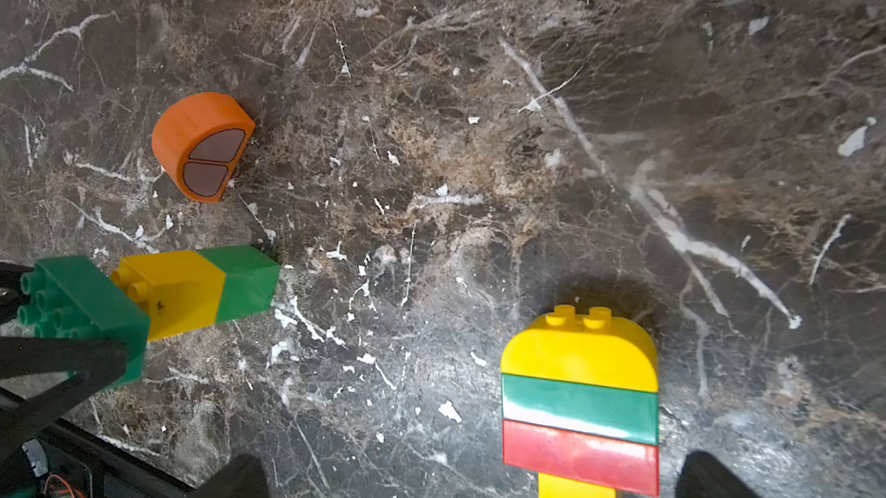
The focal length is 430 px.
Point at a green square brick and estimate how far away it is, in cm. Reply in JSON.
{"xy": [249, 266], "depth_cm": 26.8}
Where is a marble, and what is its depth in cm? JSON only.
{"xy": [698, 90], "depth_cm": 18.1}
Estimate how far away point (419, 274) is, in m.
0.24
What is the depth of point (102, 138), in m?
0.36
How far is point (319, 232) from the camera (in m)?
0.27
